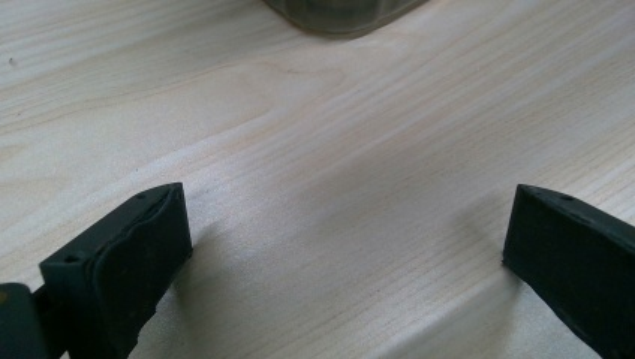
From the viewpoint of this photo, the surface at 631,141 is 13 cm away.
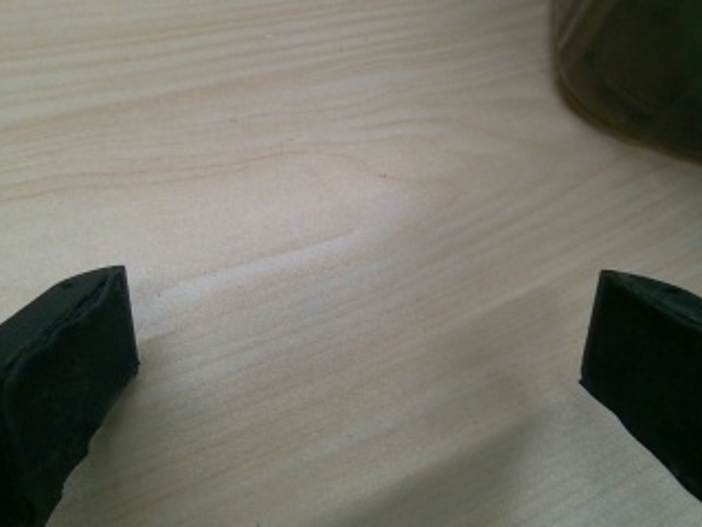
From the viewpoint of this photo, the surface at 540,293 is 12 cm away.
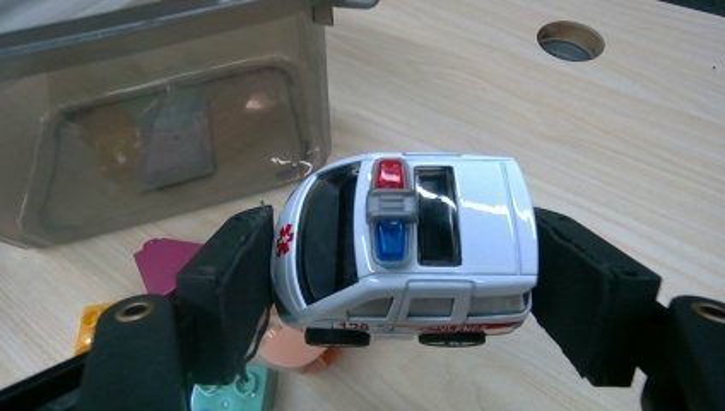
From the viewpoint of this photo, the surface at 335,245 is 8 cm away.
